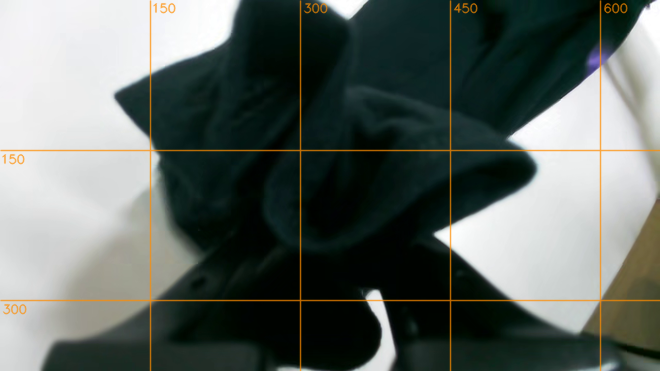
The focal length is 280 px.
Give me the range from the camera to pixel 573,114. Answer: 247 mm
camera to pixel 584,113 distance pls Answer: 248 mm
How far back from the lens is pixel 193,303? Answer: 56 mm
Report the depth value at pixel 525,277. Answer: 232 mm
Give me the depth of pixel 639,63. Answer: 258 mm
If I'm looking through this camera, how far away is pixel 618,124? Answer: 250 mm
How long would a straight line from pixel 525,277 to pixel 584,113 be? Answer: 157 mm
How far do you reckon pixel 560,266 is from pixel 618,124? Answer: 142 mm
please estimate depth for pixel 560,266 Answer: 236 mm
